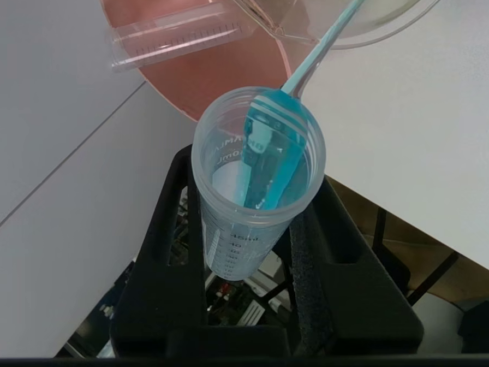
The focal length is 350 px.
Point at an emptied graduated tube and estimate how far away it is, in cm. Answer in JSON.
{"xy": [149, 41], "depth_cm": 24.8}
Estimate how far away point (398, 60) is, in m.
0.227
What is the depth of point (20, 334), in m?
0.505
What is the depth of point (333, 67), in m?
0.264
